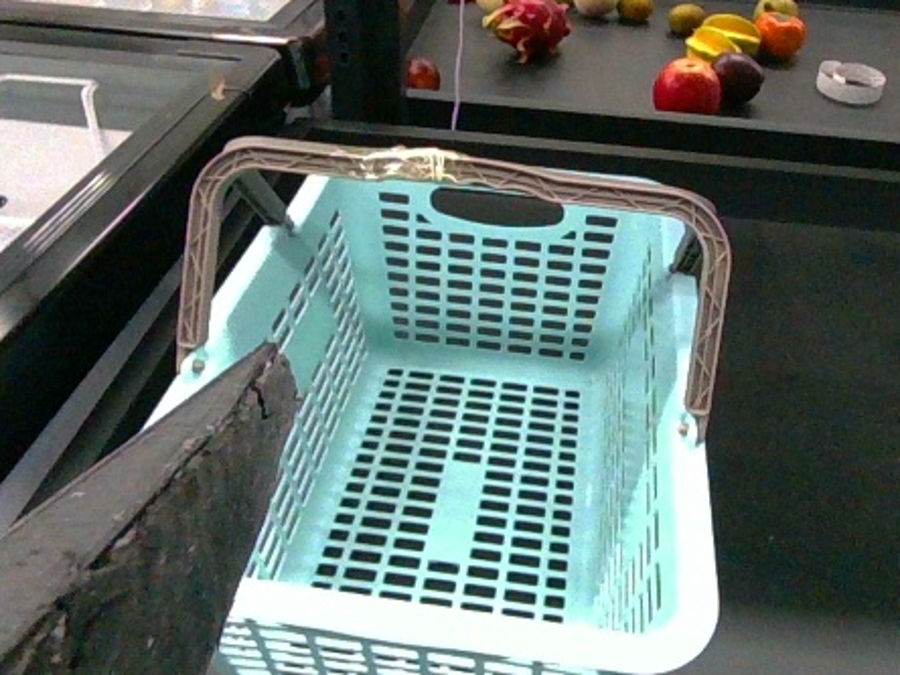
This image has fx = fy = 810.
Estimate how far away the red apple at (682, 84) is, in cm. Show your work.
Real size ≈ 9.2 cm
Edges: (655, 82), (720, 87)
Size in pixels = sqrt((720 - 655)^2 + (87 - 82)^2) = 65 px
Distance from the camera = focal length * real size / size in pixels = 810 * 9.2 / 65 = 114.6 cm
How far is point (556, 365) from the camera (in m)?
0.729
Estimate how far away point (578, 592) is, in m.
0.556
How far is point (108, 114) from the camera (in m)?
0.897
